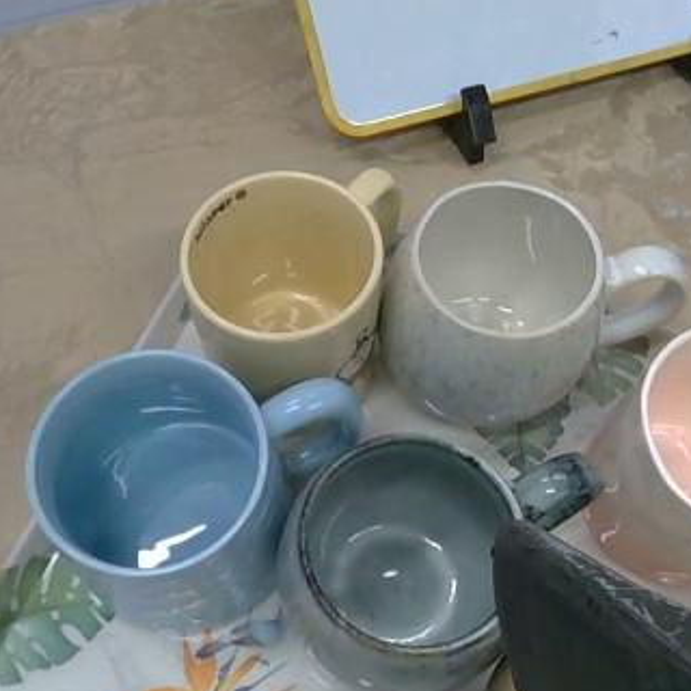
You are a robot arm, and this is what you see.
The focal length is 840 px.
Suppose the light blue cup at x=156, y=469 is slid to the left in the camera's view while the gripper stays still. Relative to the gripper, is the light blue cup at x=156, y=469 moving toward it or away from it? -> Away from it.
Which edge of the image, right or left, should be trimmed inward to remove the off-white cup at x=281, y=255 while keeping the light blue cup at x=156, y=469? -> Right.
